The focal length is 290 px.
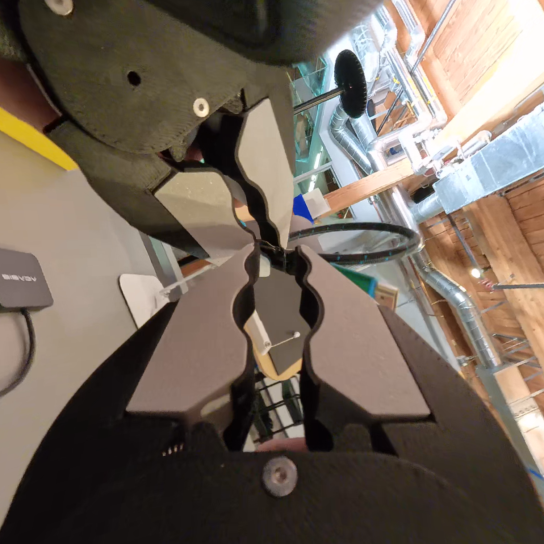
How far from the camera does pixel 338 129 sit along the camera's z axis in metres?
3.87

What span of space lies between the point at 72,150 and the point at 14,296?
0.839 feet

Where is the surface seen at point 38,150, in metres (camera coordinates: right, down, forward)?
(-0.327, -0.170, 0.422)

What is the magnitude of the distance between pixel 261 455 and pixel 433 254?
4765 millimetres

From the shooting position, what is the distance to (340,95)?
207.0 centimetres

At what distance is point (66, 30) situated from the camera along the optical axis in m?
0.08

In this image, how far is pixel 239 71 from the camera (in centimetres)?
10.9

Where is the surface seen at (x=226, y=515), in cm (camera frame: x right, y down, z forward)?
(-0.7, 3.8, 4.5)

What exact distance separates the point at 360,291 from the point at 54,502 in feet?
0.30

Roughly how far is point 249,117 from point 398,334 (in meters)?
0.10

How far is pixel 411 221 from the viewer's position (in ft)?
10.52

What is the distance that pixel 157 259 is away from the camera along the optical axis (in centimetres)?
70.1

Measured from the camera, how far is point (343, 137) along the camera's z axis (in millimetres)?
3896

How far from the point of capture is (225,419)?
7.1 centimetres

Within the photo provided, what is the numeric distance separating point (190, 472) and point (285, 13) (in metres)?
0.07

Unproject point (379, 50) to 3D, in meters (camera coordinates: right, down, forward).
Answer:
(1.117, -2.268, 3.002)

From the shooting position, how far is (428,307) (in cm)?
442.1
